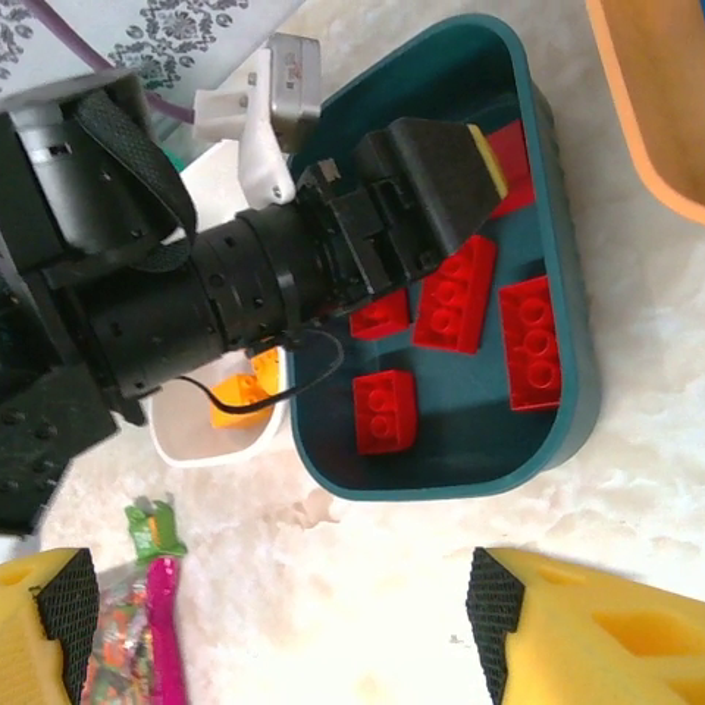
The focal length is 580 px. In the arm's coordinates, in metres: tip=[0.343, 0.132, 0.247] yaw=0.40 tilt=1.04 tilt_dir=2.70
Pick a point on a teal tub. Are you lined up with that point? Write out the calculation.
Teal tub: pixel (442, 470)
Where the gripper would land if it went straight down: (695, 529)
Error right in the picture ~ -0.117 m
Error up in the picture ~ 0.030 m
Picture right, in the arm's axes = (cos(yaw), sin(yaw)) = (cos(0.40), sin(0.40)) = (0.921, 0.389)
Picture up, in the arm's axes = (-sin(yaw), cos(yaw)) = (-0.389, 0.921)
Move = error right * picture right + error up * picture up = -0.117 * (0.921, 0.389) + 0.030 * (-0.389, 0.921) = (-0.119, -0.018) m
Goal = tip + move = (0.343, 0.132) + (-0.119, -0.018) = (0.224, 0.114) m
Distance to move = sqrt((-0.119)**2 + (-0.018)**2) = 0.120 m
Lined up (within 0.02 m)? 0.120 >= 0.02, so no
